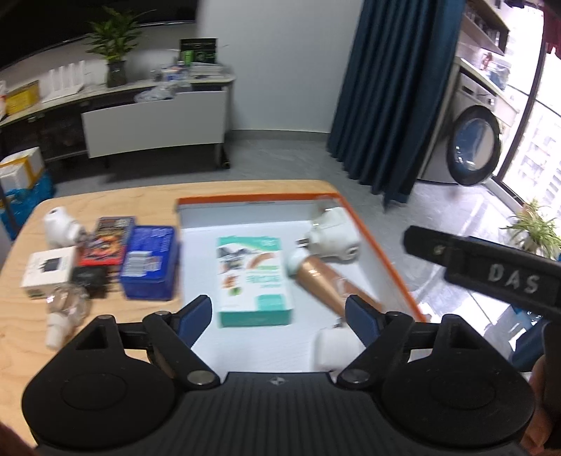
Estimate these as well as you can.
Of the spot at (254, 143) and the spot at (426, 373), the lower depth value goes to the spot at (426, 373).
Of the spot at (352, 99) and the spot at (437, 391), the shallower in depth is the spot at (437, 391).
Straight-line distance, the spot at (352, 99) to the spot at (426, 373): 156.3 cm.
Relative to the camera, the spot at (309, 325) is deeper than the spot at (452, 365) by 21.0 cm.
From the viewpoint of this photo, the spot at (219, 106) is 95.2 cm away.
